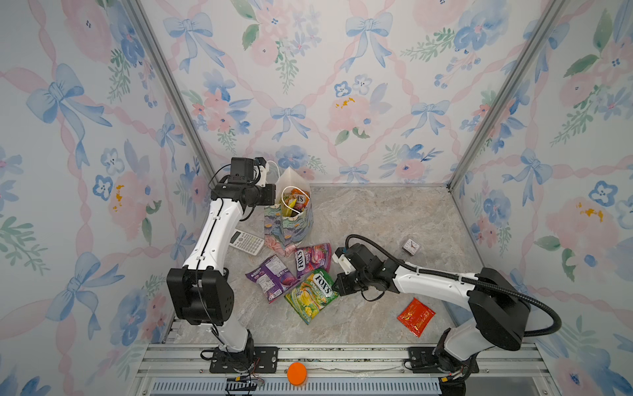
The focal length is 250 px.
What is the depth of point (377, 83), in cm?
90.2
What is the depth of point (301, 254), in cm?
95.5
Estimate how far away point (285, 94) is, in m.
0.929
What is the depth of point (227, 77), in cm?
87.6
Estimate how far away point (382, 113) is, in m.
0.986
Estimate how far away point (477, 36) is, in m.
0.781
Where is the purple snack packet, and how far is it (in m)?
(273, 277), 0.891 m
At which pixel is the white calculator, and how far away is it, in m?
(251, 244), 1.001 m
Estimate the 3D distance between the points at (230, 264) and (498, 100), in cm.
118.6
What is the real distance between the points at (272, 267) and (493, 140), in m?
1.009
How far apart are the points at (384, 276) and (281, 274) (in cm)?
42.3
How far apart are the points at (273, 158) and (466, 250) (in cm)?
92.5
